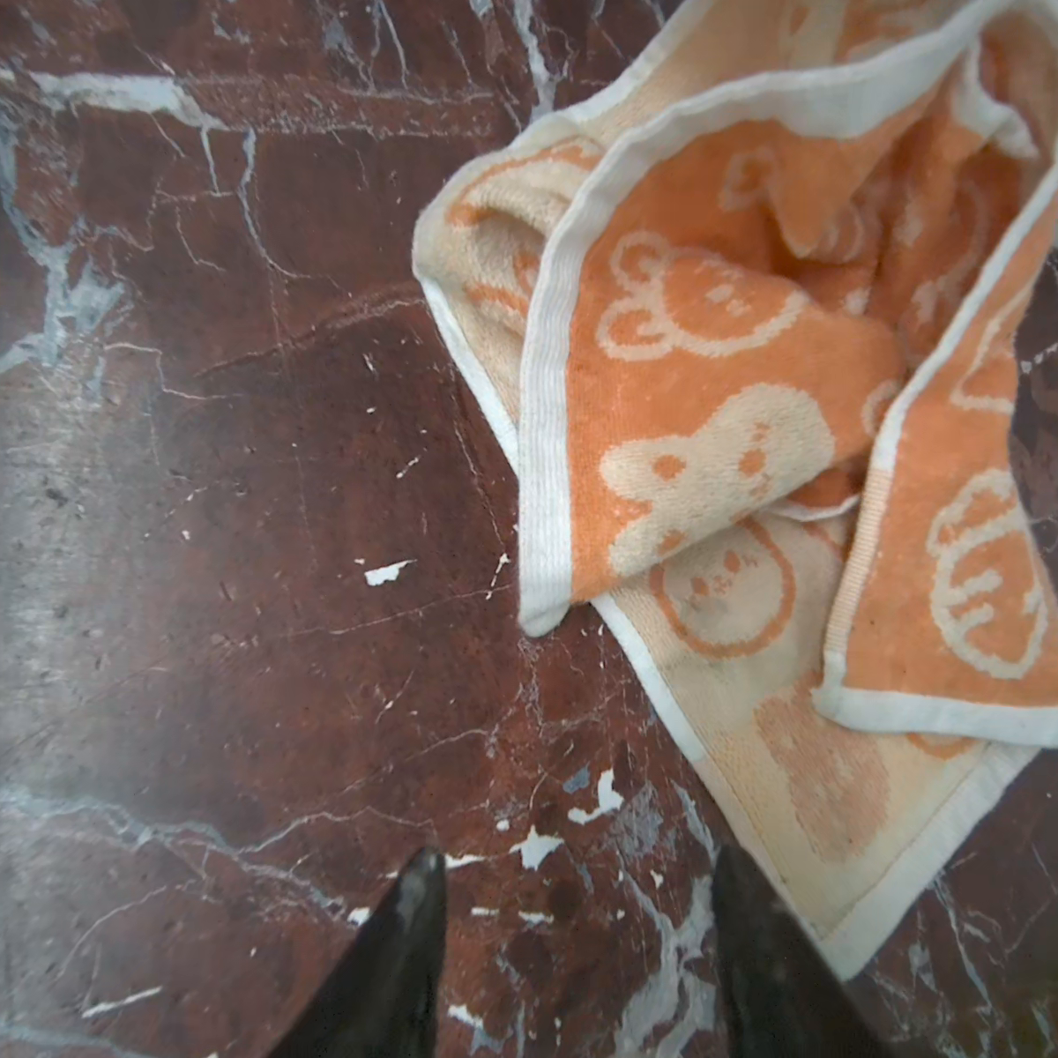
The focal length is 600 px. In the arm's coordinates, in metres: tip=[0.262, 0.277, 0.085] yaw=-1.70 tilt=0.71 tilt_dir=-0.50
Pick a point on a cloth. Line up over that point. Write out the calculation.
Cloth: at (727, 277)
Spot straight below the gripper: (485, 780)
Gap right in the picture: about 0.056 m
Gap up in the picture: about 0.127 m
Picture right, in the arm's axes = (cos(yaw), sin(yaw)) = (cos(-1.70), sin(-1.70)) = (-0.129, -0.992)
Picture up, in the arm's axes = (-sin(yaw), cos(yaw)) = (0.992, -0.129)
Move = gap right * picture right + gap up * picture up = 0.056 * (-0.129, -0.992) + 0.127 * (0.992, -0.129) = (0.119, -0.072) m
Target = tip + move = (0.262, 0.277) + (0.119, -0.072) = (0.381, 0.205) m
Distance to move = sqrt(0.119^2 + (-0.072)^2) = 0.139 m
Lined up before the move (within 0.02 m)? 0.139 >= 0.02, so no
